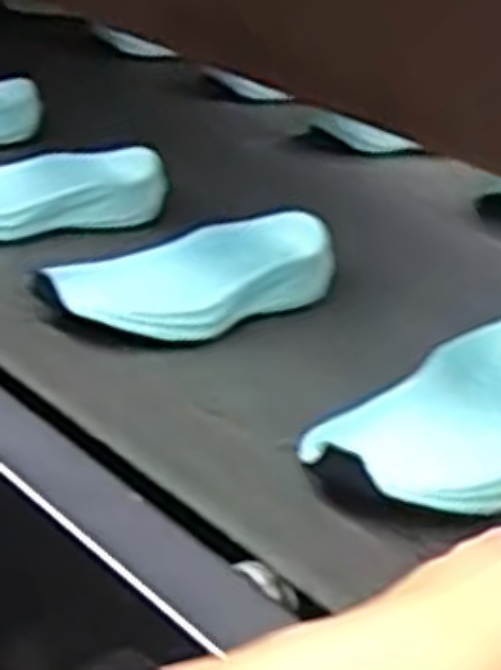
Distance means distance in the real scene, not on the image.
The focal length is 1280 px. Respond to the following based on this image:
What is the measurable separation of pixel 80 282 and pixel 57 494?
21.0 cm

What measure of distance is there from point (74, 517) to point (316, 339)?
0.27 metres

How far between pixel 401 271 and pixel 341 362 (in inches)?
6.64

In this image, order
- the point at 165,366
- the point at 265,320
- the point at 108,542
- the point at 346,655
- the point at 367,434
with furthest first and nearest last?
1. the point at 265,320
2. the point at 165,366
3. the point at 367,434
4. the point at 108,542
5. the point at 346,655

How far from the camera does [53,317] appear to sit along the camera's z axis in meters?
0.69

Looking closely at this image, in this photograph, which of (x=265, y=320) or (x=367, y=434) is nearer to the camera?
(x=367, y=434)

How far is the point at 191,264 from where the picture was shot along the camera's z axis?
75.0 cm

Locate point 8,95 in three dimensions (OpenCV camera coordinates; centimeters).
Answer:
(-19.7, -19.4, 105.1)

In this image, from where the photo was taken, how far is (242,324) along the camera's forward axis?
2.408ft

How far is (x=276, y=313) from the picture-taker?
0.76 meters

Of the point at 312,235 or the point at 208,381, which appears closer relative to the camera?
the point at 208,381

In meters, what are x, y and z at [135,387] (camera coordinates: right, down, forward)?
(-0.059, 0.027, 0.655)

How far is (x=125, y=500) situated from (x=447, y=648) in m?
0.18

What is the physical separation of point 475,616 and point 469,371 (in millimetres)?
275

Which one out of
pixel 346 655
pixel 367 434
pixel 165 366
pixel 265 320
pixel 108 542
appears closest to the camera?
pixel 346 655

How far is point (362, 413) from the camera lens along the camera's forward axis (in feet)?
1.93

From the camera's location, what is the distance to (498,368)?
2.163ft

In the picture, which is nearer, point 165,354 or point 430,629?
point 430,629

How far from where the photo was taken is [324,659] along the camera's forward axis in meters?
0.37

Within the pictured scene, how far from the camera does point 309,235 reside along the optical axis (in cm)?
78.2

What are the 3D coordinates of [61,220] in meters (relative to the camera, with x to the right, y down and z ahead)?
(-0.124, -0.075, 0.843)

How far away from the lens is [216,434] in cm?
60.6

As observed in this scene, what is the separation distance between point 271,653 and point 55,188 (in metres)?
0.52
